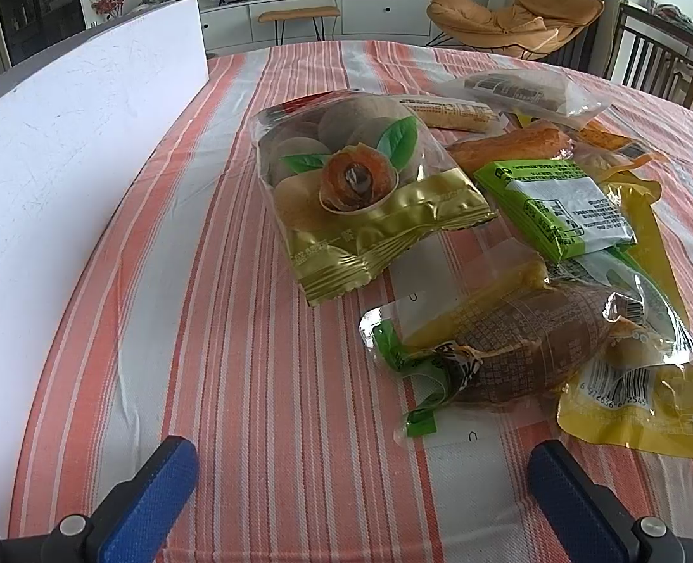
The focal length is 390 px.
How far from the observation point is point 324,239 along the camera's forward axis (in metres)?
0.117

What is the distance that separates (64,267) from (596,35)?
8.545 ft

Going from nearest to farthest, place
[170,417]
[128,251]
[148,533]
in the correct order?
1. [148,533]
2. [170,417]
3. [128,251]

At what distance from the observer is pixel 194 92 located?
1.016 ft

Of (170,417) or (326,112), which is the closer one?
(170,417)

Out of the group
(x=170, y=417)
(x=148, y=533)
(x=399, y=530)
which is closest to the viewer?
(x=148, y=533)

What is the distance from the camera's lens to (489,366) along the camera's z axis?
0.103 meters

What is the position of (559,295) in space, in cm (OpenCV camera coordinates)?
(6.6, 0.3, 10.8)

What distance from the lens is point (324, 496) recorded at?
0.315 ft

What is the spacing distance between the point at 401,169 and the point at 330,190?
0.078 ft

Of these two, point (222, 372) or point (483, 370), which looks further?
point (222, 372)

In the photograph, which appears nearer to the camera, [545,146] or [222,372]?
[222,372]

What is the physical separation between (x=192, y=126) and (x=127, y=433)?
0.233 metres

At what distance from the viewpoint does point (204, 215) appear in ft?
0.600

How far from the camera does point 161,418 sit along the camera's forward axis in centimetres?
11.2

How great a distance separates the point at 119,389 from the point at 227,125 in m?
0.206

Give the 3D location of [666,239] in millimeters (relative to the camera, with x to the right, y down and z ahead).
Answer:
(190, -33, 175)

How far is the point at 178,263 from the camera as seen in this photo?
0.161 meters

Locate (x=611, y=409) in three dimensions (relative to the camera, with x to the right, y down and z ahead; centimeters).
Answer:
(8.3, 3.8, 9.7)

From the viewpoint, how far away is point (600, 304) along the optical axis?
4.09 inches

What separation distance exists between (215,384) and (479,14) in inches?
81.17

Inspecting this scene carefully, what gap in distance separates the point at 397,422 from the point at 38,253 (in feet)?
0.518

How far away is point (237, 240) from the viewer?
0.555 feet
